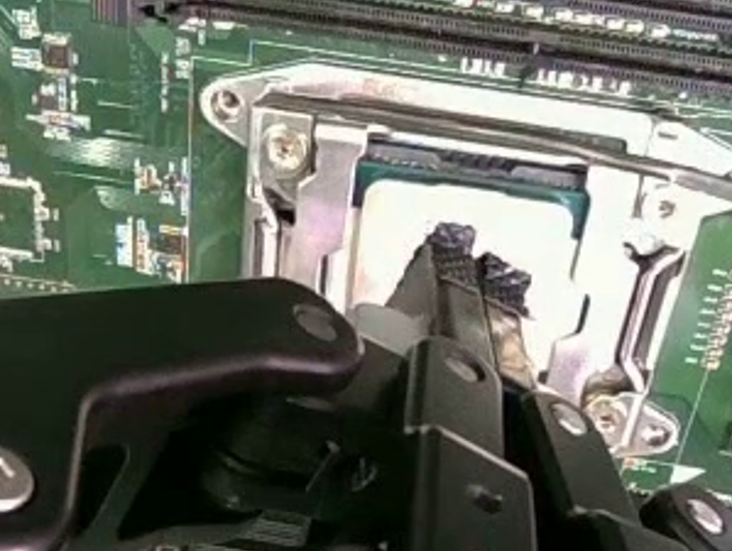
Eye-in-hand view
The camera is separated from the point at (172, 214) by 19 centimetres.
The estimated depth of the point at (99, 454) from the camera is 9 centimetres.
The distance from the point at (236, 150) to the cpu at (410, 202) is 3 centimetres.
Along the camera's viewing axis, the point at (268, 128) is 18 centimetres out.
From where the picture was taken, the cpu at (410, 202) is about 18 centimetres away.
